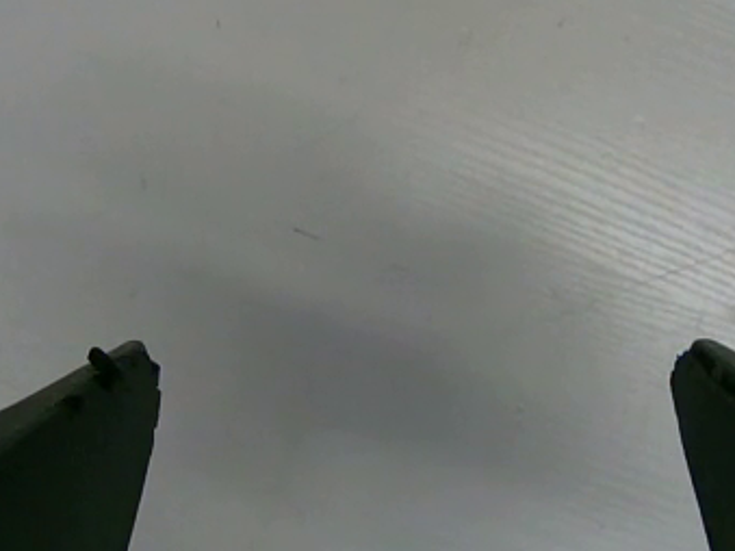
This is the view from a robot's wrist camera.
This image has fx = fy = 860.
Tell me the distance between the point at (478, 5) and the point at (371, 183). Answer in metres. It's about 0.071 m.
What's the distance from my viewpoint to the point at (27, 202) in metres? Somewhere near 0.313 m.
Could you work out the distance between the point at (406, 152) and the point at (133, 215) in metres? Approximately 0.099 m.
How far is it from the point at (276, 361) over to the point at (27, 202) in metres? Close to 0.107 m.
